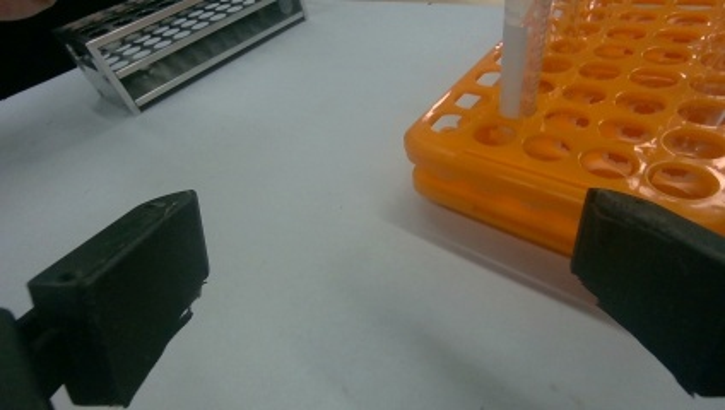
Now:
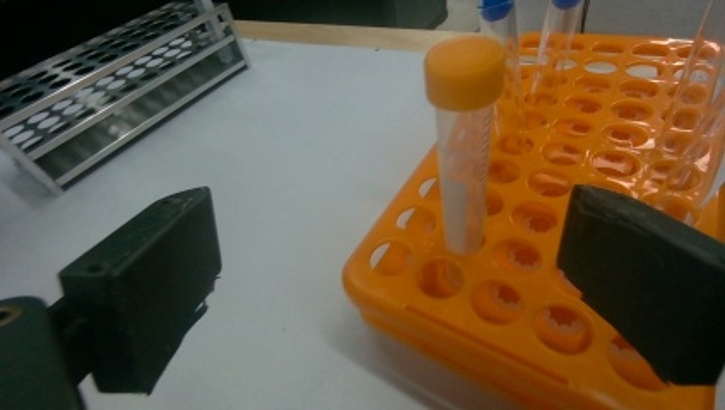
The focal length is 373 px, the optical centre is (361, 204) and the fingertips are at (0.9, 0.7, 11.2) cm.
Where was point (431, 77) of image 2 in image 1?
out of view
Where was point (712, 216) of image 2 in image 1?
out of view
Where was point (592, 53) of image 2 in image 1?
out of view
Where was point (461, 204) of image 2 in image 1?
[520, 72]
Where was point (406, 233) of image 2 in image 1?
[463, 108]
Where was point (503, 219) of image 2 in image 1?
[554, 96]
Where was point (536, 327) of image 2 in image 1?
[583, 162]
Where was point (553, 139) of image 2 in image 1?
[606, 42]
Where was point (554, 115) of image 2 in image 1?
[608, 25]
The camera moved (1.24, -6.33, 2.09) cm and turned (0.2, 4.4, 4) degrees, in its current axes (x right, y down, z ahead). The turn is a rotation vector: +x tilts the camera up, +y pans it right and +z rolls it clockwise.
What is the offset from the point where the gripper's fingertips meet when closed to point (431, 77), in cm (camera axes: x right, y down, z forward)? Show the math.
Match in image 1: out of view, so can't triangulate
Depth by eye ≈ 9.8 cm
Right of the camera = (x - centre x) · depth / focal length = (431 - 361) · 9.8 / 373 = 1.8 cm
Down from the camera = (y - centre y) · depth / focal length = (77 - 204) · 9.8 / 373 = -3.3 cm
Offset = (right, down, depth) - fingertips = (1.8, -3.3, 9.8) - (0.9, 0.7, 11.2) = (0.9, -4.0, -1.4) cm
Between the fingers? no
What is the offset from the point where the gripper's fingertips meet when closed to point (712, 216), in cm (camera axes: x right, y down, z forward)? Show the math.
Match in image 1: out of view, so can't triangulate
Depth by eye ≈ 14.3 cm
Right of the camera ≈ 13.6 cm
Down from the camera ≈ 0.4 cm
Offset = (right, down, depth) - fingertips = (13.6, 0.4, 14.3) - (0.9, 0.7, 11.2) = (12.7, -0.3, 3.1) cm
Between the fingers? no
